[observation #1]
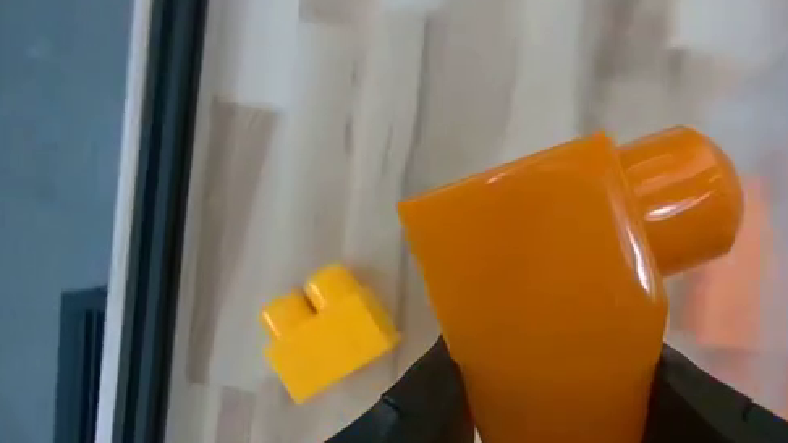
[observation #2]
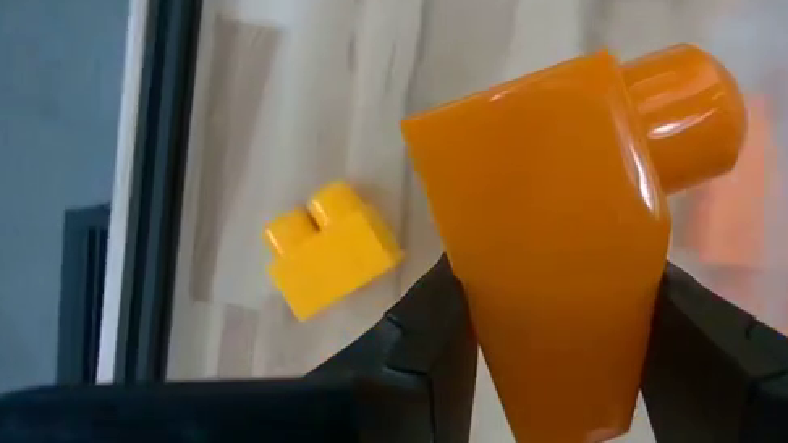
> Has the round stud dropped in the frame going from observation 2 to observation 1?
Yes
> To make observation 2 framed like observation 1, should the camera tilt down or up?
Up
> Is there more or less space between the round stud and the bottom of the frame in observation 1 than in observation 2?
Less
